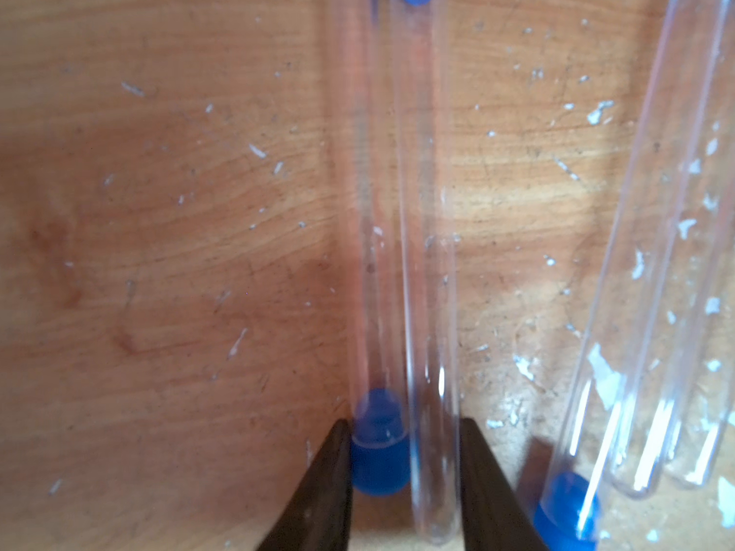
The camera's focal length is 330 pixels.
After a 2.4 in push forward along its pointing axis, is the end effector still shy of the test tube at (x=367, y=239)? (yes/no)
No

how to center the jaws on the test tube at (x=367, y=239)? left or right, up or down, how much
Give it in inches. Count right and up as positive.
[-0.5, +1.8]

